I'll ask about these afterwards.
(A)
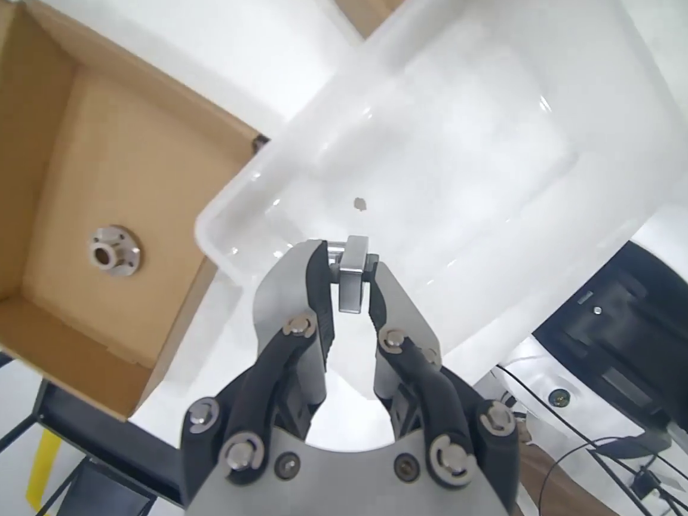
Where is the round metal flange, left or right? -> left
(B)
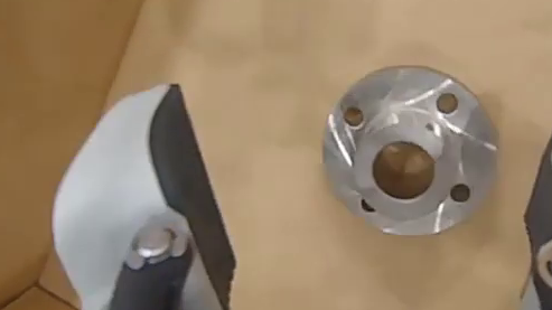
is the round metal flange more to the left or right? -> right
